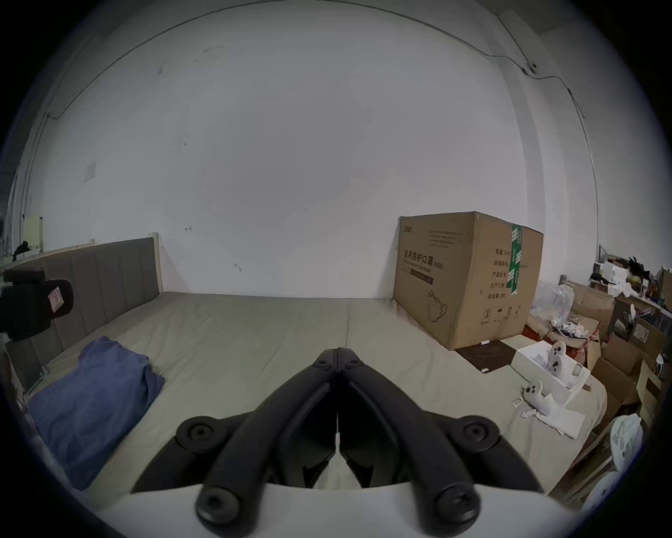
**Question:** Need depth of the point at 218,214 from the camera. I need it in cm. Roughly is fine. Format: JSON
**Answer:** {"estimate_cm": 97}

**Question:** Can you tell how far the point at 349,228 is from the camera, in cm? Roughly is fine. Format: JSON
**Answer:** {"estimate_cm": 108}

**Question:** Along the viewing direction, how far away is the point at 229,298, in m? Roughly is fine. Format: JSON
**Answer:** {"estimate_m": 0.99}

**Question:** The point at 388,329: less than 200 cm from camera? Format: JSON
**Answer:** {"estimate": true}

